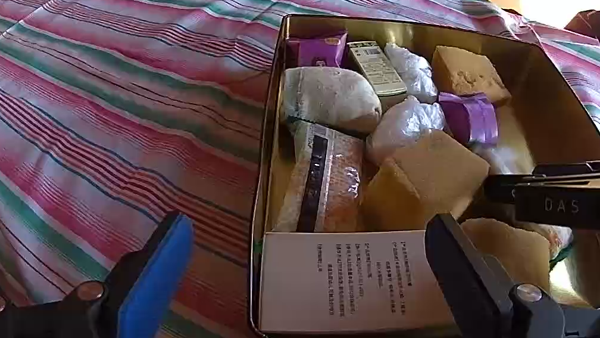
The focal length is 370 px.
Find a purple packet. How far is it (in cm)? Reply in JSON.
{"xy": [325, 50], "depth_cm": 31.8}
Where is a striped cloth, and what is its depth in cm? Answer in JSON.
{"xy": [100, 96], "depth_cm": 30.2}
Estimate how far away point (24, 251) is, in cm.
18.4
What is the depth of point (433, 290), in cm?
14.5
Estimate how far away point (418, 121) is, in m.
0.256
